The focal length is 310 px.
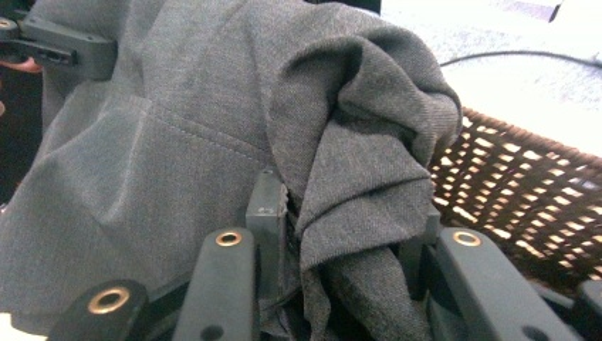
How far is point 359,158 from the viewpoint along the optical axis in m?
0.07

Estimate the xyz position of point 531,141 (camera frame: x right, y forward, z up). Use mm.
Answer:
(142, 188, 18)

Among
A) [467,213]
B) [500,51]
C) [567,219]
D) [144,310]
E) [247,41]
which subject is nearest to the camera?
[144,310]

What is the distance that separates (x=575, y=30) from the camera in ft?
4.24

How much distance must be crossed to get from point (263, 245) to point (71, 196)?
11.1cm

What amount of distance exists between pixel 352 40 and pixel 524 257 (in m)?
0.27

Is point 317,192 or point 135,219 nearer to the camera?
point 317,192

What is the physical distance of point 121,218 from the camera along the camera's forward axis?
4.66 inches

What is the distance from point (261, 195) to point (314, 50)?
40mm

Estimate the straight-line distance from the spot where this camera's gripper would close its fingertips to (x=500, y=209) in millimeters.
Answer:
196

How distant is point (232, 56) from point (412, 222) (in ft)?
0.26

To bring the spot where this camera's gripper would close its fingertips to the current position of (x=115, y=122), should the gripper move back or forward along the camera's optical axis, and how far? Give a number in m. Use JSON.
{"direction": "forward", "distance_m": 0.031}

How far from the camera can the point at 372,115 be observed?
76 mm

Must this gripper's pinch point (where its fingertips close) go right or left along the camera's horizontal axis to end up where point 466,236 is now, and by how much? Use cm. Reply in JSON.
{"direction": "right", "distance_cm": 2.9}

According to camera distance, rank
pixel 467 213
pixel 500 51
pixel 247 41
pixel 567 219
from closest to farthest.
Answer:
1. pixel 247 41
2. pixel 567 219
3. pixel 467 213
4. pixel 500 51

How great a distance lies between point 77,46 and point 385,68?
0.18 metres

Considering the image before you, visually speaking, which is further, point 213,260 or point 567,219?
point 567,219

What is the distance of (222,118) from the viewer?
10.4 cm

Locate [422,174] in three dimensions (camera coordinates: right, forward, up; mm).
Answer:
(28, 71, -1)

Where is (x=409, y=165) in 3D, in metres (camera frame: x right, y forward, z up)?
(0.025, 0.071, 0.001)

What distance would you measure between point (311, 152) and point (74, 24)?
17.9cm

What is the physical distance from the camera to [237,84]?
0.340 feet

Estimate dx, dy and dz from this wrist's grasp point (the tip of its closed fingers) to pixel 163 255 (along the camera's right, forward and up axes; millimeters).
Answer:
(-59, 1, -25)

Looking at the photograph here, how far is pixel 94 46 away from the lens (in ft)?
0.55

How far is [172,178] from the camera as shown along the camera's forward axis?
0.362 feet

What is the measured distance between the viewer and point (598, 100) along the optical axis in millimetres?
1071

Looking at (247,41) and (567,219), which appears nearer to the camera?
(247,41)
